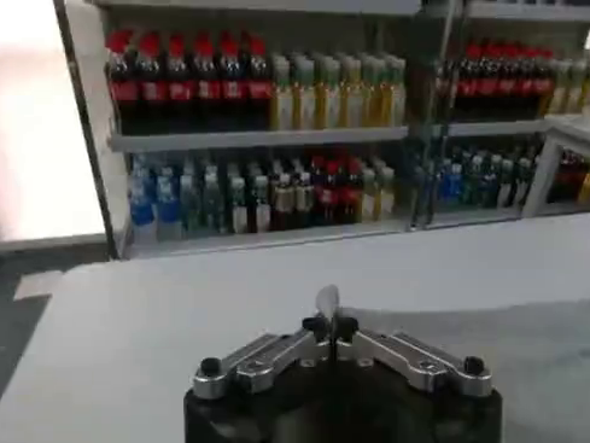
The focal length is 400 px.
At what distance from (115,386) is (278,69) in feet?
3.261

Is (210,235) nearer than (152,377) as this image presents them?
No

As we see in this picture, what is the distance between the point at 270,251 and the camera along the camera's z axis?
0.480 m

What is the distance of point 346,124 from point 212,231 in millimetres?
534

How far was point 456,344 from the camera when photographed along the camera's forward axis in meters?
0.351

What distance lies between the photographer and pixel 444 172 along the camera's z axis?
1.406m

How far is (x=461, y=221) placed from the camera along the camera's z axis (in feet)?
4.544

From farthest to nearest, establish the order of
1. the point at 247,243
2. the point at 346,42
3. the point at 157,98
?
the point at 346,42 → the point at 247,243 → the point at 157,98

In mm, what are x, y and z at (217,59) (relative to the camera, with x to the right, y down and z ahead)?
(-213, -447, 1109)

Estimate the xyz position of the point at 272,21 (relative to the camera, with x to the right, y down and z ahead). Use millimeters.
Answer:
(-75, -663, 1322)

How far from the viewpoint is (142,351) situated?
13.38 inches

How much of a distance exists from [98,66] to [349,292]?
992 mm

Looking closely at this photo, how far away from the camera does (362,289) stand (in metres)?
0.420

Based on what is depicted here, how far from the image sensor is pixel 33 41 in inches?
56.23

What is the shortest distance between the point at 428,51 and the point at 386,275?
0.939 m

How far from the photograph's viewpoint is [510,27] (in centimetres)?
153.6

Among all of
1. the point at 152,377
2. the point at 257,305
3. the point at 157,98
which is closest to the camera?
the point at 152,377

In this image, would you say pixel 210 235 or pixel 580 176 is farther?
pixel 580 176

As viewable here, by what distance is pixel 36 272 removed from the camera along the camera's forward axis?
1661 millimetres

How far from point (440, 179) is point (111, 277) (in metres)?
1.176

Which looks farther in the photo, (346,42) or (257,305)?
(346,42)

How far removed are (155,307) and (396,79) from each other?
107.1 centimetres

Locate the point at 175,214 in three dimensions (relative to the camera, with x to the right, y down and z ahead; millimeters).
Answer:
(-360, -22, 1212)
